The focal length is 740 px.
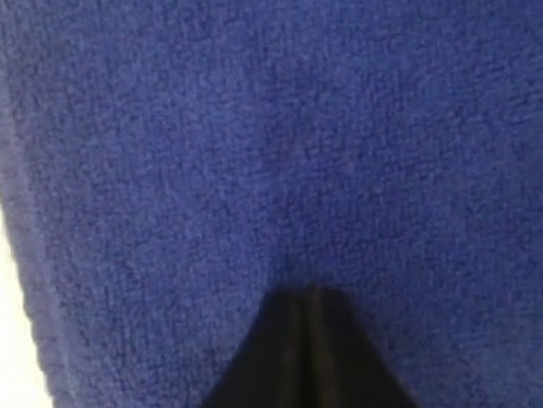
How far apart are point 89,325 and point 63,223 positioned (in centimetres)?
1.8

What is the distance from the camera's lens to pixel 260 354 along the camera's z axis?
0.10 meters

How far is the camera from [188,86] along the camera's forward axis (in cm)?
11.2

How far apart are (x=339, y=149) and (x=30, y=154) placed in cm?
4.9

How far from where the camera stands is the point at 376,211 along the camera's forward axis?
0.12 metres

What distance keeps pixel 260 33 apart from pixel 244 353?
46mm

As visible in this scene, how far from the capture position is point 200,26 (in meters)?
0.11

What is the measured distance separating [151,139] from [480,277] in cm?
5.6

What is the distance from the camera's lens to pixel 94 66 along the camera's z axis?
0.11m

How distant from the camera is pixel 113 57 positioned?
11.2 centimetres

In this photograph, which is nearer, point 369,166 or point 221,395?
point 221,395

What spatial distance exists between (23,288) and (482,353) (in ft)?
0.25

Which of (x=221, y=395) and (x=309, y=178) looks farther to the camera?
(x=309, y=178)

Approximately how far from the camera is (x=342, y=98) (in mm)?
110

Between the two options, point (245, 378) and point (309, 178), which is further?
point (309, 178)

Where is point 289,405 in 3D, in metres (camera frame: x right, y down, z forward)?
(0.002, 0.023, 0.086)

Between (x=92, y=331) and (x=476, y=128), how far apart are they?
70 millimetres

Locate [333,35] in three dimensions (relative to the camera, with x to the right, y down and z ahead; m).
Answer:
(0.009, -0.025, 0.108)

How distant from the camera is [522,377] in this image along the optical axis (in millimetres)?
119

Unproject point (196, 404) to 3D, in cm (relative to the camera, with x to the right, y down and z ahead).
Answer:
(-1.2, 3.3, 12.7)

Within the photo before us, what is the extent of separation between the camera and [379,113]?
0.11 metres
